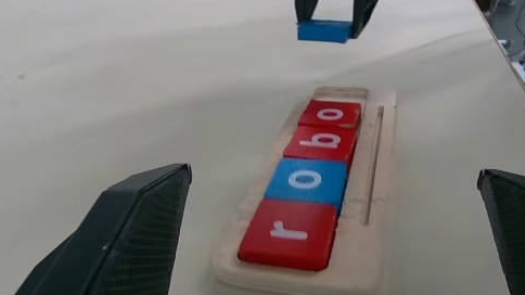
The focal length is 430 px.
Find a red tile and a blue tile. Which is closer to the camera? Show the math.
Red tile: at (290, 234), depth ≈ 14.5 cm
Blue tile: at (302, 180), depth ≈ 17.1 cm
Depths: 14.5 < 17.1
Answer: red tile
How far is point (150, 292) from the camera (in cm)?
7.3
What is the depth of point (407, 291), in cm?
13.8
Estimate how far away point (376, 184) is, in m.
0.174
